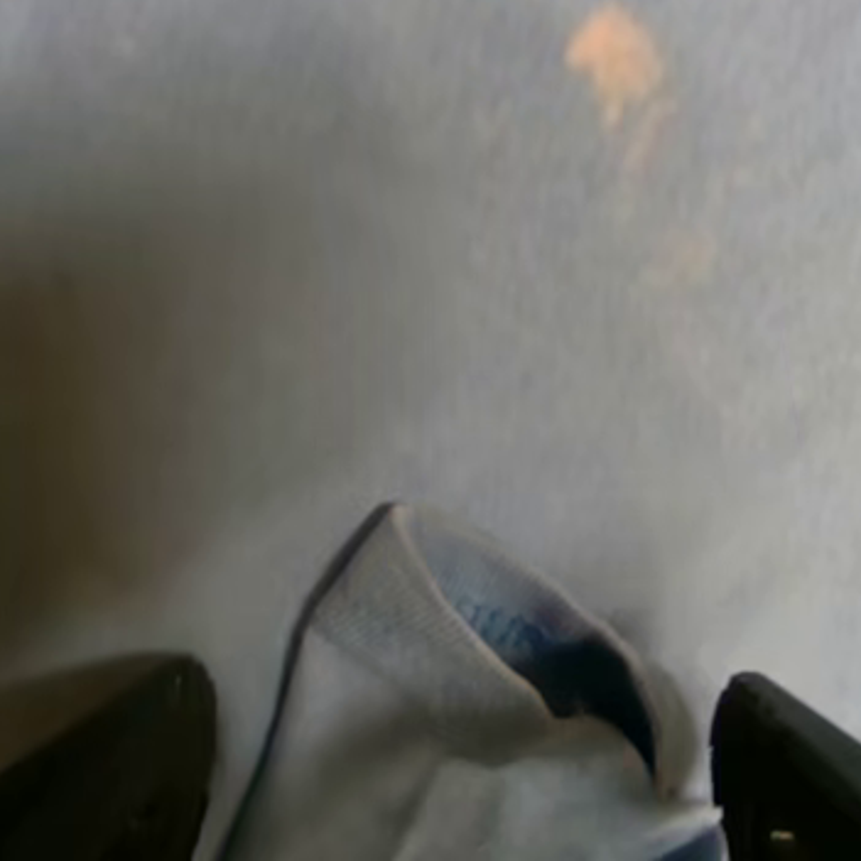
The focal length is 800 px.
Robot, how far are your fingertips from the cloth seen at <462, 742>? Use inches.
0.3 inches.
